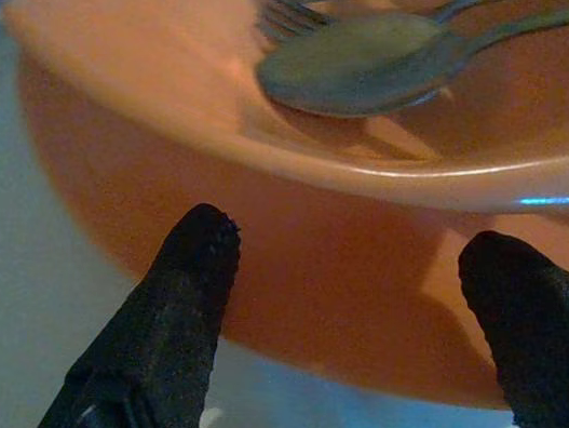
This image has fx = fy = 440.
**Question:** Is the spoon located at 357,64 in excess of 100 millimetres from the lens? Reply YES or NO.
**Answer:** YES

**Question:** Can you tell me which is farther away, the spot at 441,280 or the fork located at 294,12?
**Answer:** The fork located at 294,12

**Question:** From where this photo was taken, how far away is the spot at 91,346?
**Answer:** Around 62 millimetres

